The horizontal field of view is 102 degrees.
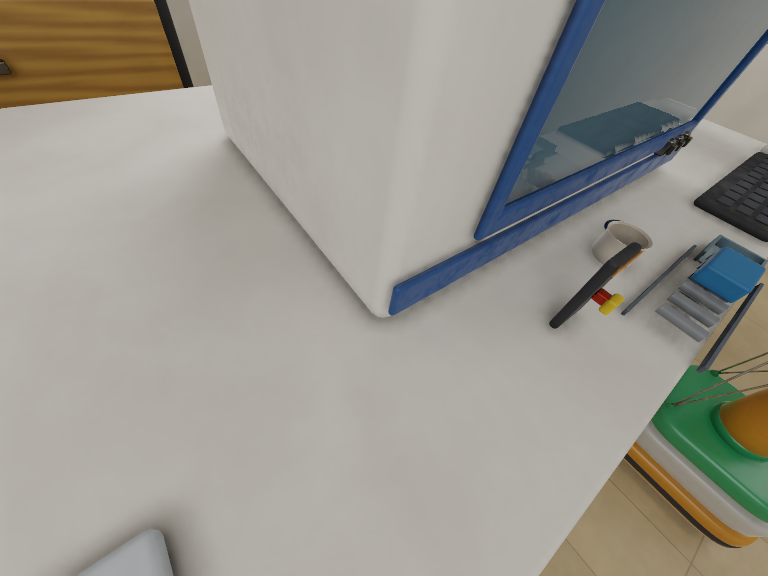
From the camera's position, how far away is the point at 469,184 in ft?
1.490

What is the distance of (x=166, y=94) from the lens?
1.146 metres

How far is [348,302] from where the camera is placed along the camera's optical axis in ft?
2.122

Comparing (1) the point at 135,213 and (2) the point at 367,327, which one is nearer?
(2) the point at 367,327

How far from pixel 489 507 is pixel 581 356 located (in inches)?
13.83

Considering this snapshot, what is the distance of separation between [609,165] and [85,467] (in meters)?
1.114

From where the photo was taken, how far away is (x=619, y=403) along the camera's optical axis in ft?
1.875

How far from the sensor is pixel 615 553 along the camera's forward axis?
1.036 metres

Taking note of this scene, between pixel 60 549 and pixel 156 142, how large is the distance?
38.85 inches

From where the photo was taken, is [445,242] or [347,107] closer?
[347,107]

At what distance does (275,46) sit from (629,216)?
106.3 centimetres

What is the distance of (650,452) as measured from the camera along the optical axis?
1.094 meters

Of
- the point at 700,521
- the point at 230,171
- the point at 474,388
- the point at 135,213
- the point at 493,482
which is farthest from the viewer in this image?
the point at 700,521

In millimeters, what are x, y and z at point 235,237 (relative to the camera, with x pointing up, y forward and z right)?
(118, 728, -346)

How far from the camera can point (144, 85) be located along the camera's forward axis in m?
1.306

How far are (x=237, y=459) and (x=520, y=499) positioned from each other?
41.6 cm

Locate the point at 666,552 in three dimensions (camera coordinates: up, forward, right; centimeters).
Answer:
(-89.1, 105.3, 95.1)

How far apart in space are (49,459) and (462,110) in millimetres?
695

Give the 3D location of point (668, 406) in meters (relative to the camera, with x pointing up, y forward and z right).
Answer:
(-0.401, 1.057, 0.962)

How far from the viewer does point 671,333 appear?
2.267ft

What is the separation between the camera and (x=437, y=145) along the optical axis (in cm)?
35.6

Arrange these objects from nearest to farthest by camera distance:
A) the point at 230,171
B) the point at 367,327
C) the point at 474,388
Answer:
the point at 474,388
the point at 367,327
the point at 230,171
